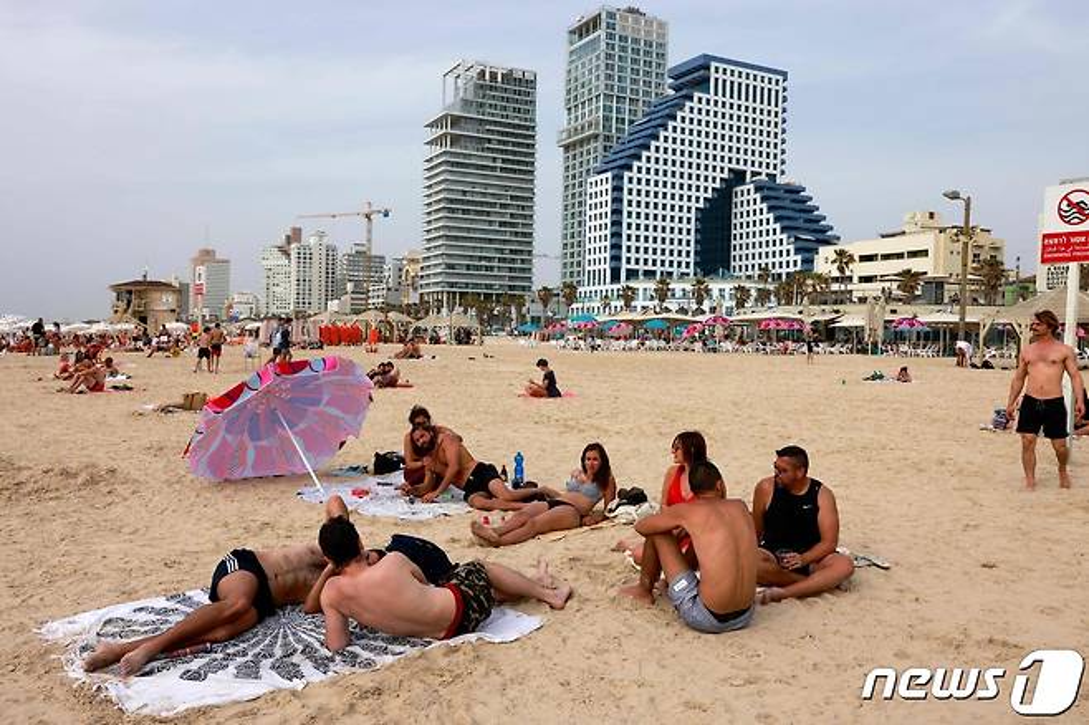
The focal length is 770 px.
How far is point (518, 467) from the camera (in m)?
7.414
